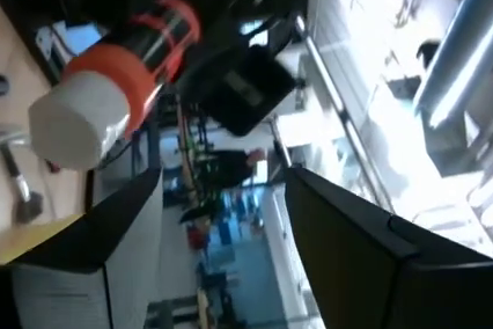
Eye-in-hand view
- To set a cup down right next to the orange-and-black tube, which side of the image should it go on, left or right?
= left
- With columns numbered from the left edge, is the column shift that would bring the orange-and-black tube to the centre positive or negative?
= positive
